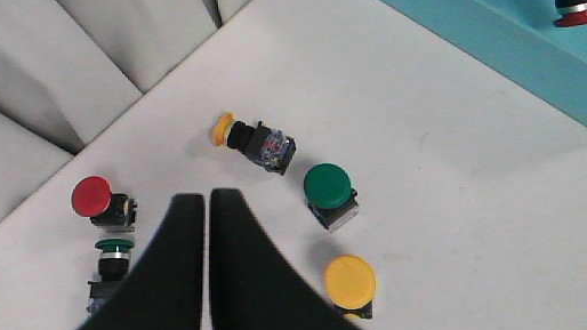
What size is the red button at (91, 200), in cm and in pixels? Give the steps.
Physical span ≈ 3.7 cm
Opposite edges: (91, 176), (91, 216)
Apparent span = 216 - 176 = 40 px
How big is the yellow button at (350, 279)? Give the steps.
Physical span ≈ 3.8 cm
Opposite edges: (350, 255), (350, 308)
Apparent span = 308 - 255 = 53 px
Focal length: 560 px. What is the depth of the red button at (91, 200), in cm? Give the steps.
Distance from the camera = focal length × physical span / apparent span = 560 × 3.7 / 40 = 51.8 cm
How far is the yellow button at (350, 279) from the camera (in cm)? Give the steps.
Distance from the camera = focal length × physical span / apparent span = 560 × 3.8 / 53 = 40.2 cm
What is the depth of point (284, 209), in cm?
54.0
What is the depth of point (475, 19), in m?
0.50
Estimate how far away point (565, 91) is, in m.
0.48
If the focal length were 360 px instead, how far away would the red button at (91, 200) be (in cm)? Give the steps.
Distance from the camera = focal length × physical span / apparent span = 360 × 3.7 / 40 = 33.3 cm
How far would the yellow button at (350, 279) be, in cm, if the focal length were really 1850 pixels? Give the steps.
Distance from the camera = focal length × physical span / apparent span = 1850 × 3.8 / 53 = 132.6 cm
